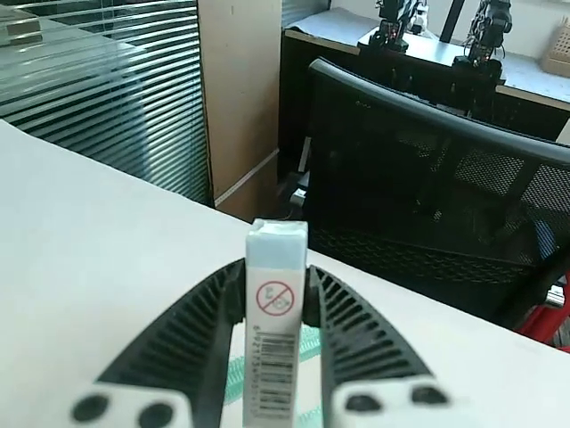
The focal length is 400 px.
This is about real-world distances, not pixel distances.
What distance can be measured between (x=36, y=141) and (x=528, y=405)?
70.2cm

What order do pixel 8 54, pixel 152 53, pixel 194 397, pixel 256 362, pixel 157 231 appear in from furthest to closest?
pixel 152 53 > pixel 8 54 > pixel 157 231 > pixel 256 362 > pixel 194 397

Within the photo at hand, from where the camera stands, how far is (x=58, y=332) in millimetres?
368

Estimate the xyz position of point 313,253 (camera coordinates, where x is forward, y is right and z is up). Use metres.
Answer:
(0.494, 0.024, -0.049)

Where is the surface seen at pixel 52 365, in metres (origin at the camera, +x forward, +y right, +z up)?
(0.344, -0.206, -0.129)

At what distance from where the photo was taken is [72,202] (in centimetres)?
50.2

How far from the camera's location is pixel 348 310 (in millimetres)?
109

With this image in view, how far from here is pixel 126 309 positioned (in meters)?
0.397

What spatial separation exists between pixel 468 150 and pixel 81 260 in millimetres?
519

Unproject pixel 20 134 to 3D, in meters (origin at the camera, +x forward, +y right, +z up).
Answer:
(0.604, -0.411, 0.120)

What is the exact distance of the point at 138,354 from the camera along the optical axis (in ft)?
0.294

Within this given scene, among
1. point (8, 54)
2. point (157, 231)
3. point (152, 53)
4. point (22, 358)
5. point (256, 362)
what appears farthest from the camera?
point (152, 53)

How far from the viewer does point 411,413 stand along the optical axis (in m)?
0.075

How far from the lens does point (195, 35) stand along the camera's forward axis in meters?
1.082

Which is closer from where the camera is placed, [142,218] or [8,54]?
[142,218]

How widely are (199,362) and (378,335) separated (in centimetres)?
4.2

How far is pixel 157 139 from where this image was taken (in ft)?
3.600

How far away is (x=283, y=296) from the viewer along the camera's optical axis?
12.7 centimetres

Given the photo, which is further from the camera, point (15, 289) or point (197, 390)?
point (15, 289)

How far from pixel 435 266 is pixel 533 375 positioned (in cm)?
31.7

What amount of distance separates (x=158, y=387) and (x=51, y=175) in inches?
21.72

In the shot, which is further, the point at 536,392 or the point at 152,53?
the point at 152,53

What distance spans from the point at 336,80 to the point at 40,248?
46.2 cm
